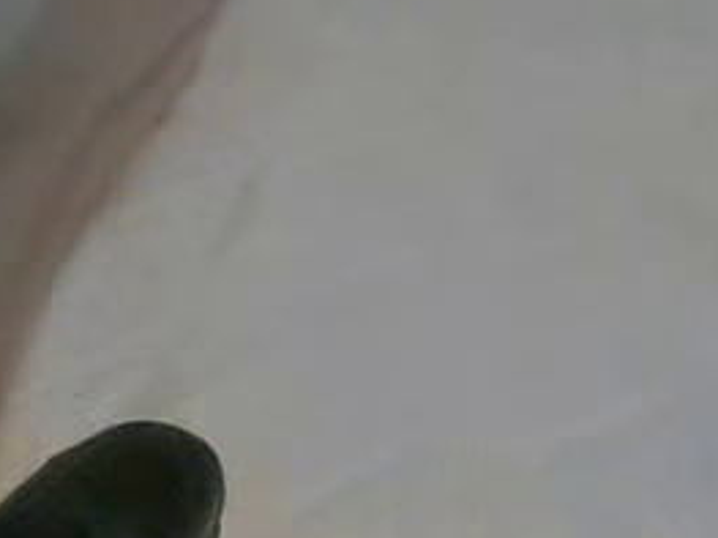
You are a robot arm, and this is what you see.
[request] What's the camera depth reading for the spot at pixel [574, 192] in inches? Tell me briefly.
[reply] 20.5 inches.
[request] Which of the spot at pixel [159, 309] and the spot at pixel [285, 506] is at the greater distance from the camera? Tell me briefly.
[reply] The farther one is the spot at pixel [159, 309].
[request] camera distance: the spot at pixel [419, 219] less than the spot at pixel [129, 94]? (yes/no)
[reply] Yes
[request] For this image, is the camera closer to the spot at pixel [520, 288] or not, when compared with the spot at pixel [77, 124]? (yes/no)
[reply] Yes
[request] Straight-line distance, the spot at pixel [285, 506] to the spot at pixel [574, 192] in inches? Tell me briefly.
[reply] Roughly 9.6 inches.
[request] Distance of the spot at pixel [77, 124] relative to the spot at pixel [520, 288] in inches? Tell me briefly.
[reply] ~8.5 inches
